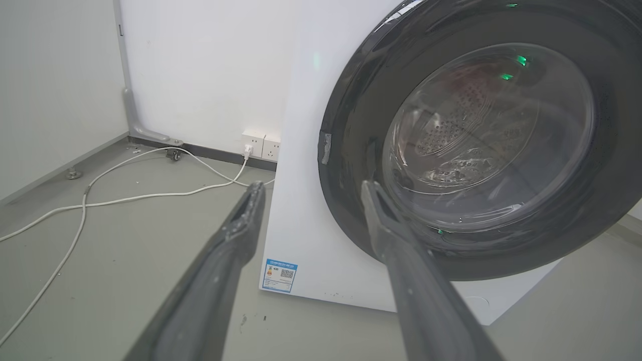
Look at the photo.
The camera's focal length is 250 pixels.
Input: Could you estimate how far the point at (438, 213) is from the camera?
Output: approximately 0.457 metres
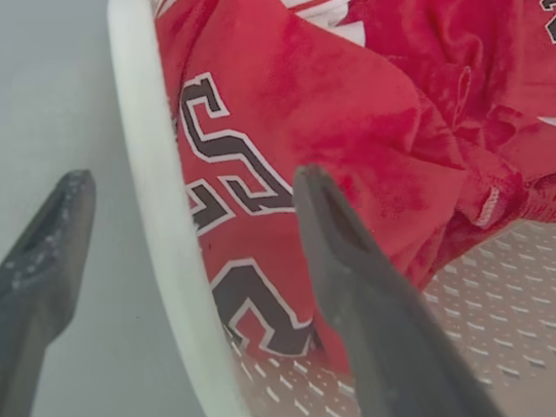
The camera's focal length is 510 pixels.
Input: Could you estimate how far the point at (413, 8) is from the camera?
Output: approximately 0.276 metres
